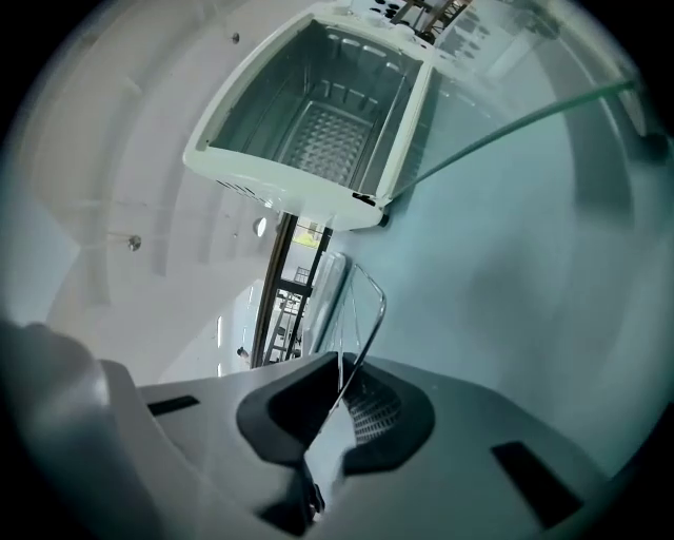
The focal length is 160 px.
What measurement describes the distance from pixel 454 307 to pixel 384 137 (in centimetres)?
27.5

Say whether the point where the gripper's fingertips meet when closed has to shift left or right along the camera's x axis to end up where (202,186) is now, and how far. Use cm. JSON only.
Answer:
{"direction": "left", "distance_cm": 296.9}

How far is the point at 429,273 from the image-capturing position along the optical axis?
0.117m

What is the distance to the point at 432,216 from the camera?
128mm

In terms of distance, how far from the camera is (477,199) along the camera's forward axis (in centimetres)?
8.6

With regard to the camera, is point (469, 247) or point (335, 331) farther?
point (335, 331)

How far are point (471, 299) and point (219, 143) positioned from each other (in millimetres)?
297

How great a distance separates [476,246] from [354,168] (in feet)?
1.328

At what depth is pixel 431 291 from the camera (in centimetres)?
11.0

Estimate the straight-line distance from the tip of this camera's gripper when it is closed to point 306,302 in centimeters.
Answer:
83.5

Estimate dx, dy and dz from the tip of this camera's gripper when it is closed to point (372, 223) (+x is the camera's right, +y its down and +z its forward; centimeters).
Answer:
(4.6, -11.4, 7.7)

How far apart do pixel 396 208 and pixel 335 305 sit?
21.7 cm

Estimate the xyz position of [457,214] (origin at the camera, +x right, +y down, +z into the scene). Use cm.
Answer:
(9.0, -4.5, 10.2)

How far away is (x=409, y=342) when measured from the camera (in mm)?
115

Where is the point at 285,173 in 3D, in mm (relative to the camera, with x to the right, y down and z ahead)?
(-58, -108, 149)

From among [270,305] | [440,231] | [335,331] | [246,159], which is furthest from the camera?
[270,305]

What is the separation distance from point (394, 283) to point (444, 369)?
0.313 ft

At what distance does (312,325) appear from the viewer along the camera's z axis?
49.3 centimetres

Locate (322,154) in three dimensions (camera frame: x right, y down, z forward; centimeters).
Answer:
(-4.5, -31.4, 36.1)

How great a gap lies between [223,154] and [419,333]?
0.851 feet

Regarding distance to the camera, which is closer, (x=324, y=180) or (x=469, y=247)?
(x=469, y=247)

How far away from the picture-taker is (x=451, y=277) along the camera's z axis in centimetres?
9.6

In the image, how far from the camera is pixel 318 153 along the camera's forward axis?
359 mm

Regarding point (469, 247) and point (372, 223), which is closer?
point (469, 247)

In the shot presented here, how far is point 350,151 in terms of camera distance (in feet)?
1.212

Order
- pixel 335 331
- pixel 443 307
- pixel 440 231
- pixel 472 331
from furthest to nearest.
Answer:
pixel 335 331 > pixel 440 231 > pixel 443 307 > pixel 472 331

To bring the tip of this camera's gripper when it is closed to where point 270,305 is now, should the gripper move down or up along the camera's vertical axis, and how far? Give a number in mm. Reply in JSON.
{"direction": "down", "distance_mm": 122}
